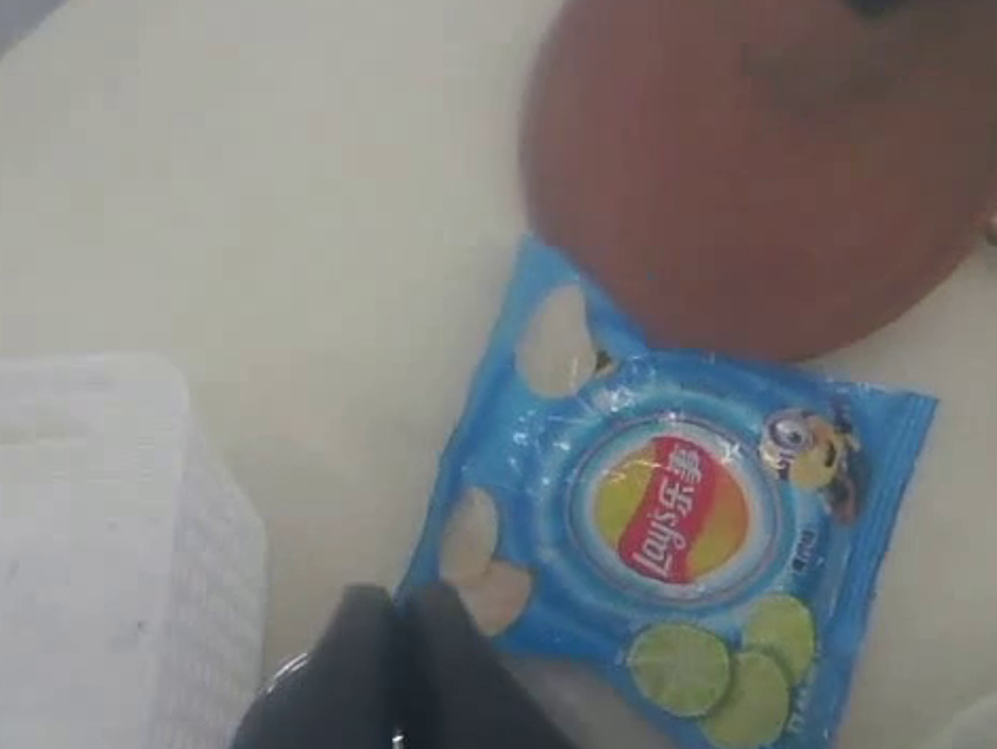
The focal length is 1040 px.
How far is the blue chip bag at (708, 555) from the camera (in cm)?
28.8
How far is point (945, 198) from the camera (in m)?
0.329
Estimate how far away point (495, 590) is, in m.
0.307
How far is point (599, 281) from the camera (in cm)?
34.8
